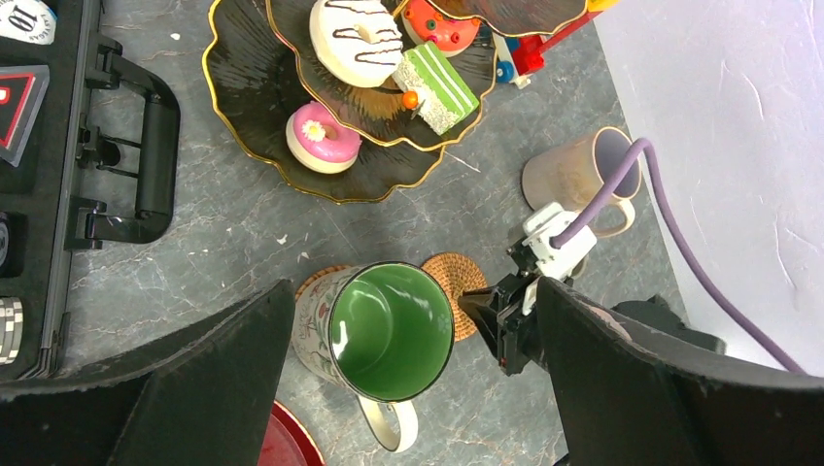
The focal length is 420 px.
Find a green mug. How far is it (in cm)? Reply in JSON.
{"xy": [373, 330], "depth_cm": 39.9}
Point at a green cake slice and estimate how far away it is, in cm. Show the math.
Location: (425, 75)
Opposite edges: (405, 51), (460, 121)
Size in the image = √((460 − 405)² + (121 − 51)²) = 89 px
True size ≈ 6.6 cm
Depth = focal length × true size / size in the image = 420 × 6.6 / 89 = 31.1 cm
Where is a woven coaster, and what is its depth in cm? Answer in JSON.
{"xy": [453, 269], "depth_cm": 47.2}
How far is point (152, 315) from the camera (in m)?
0.329
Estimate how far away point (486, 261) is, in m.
0.504
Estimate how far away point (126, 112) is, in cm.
33.6
